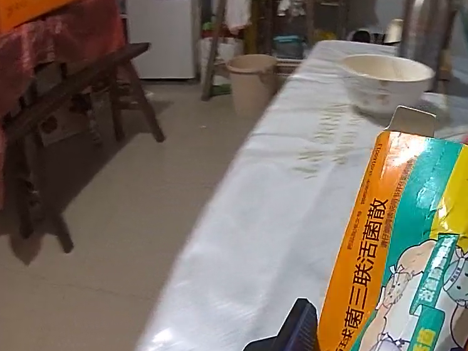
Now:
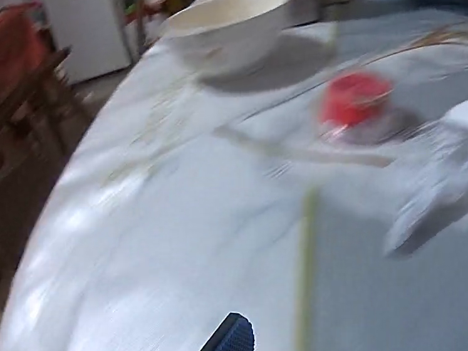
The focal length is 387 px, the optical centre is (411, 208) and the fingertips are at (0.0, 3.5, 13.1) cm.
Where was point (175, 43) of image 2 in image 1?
[355, 81]
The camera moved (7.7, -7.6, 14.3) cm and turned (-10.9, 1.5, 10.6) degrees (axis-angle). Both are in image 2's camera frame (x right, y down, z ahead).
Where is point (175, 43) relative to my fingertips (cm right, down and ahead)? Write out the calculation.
Match in image 1: (355, 81)
Lens distortion: too large to triangulate
Estimated depth ≈ 23.8 cm
Right of the camera ≈ -18.2 cm
Down from the camera ≈ -12.7 cm
From the fingertips = (right, down, depth) - fingertips = (-18.2, -12.7, 23.8) - (0.0, 3.5, 13.1) = (-18.2, -16.2, 10.7) cm
If I closed now, would that point be between the fingertips? no
